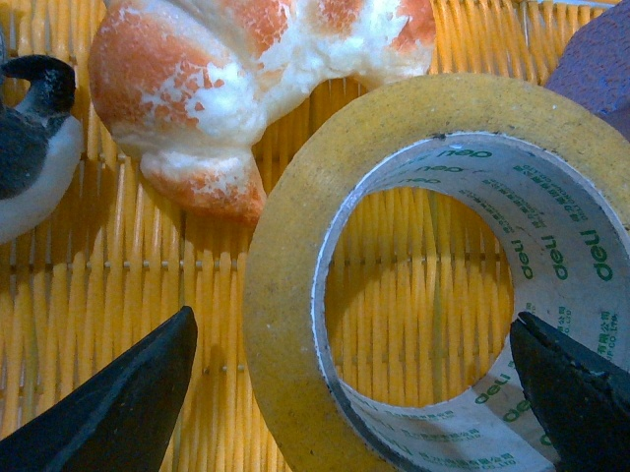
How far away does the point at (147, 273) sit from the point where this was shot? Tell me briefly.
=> The camera is 12.7 cm from the point at (147, 273).
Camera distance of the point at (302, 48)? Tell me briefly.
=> I'd say 10.1 cm.
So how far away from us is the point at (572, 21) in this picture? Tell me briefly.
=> I'd say 15.7 cm.
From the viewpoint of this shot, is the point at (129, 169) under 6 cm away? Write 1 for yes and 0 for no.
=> 0
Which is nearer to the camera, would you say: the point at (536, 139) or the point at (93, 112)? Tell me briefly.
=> The point at (536, 139) is closer to the camera.
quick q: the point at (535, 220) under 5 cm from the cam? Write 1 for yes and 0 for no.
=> 0
